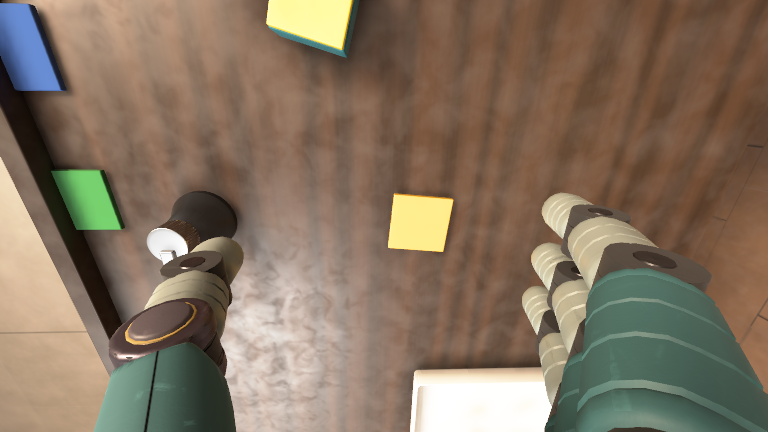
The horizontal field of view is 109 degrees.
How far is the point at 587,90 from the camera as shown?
372 millimetres

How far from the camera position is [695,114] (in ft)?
1.27

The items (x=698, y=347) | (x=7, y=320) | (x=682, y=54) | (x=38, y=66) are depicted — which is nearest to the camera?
(x=698, y=347)

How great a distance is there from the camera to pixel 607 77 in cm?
36.7

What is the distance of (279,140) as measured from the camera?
38.3cm

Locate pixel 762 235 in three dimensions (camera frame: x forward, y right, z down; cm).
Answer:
(105.2, 143.2, 7.4)

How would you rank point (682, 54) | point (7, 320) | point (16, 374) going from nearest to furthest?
point (682, 54) < point (7, 320) < point (16, 374)

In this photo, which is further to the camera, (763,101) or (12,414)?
(12,414)

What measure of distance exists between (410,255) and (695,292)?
0.38 meters

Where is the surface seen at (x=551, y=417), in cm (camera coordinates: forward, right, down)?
(12.7, 7.7, 9.2)

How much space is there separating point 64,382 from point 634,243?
274.0cm

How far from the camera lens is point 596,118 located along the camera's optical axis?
0.39 m

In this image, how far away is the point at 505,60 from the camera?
14.00 inches

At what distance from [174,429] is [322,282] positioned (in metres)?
0.40

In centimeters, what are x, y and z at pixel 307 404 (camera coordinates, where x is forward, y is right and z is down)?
(58.1, -16.0, 39.4)

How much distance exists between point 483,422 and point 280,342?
47.6 centimetres

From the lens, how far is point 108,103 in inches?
14.14

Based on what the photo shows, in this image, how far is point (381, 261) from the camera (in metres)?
0.46

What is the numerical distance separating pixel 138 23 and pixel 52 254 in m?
0.35

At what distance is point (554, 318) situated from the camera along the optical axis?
0.579 feet

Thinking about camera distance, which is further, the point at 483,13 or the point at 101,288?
the point at 101,288

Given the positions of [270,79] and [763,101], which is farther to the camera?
[763,101]

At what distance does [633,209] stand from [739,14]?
26.2cm
